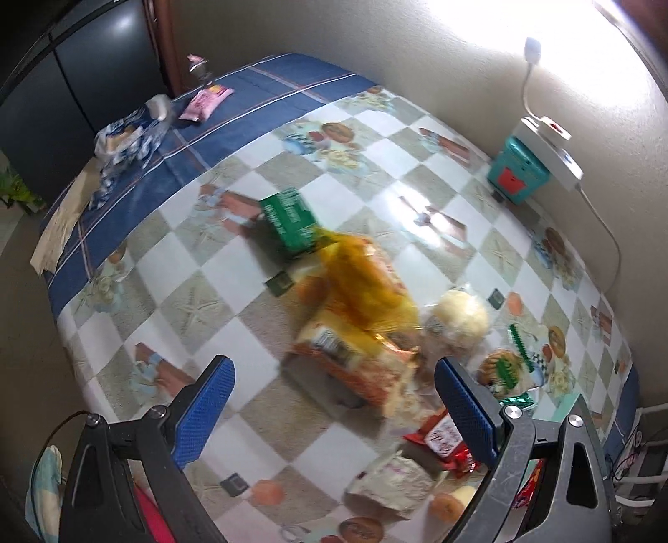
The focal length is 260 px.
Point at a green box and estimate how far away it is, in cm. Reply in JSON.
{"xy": [293, 221], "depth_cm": 24.0}
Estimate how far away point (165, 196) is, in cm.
26.7
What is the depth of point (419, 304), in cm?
25.2
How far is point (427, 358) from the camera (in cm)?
23.4
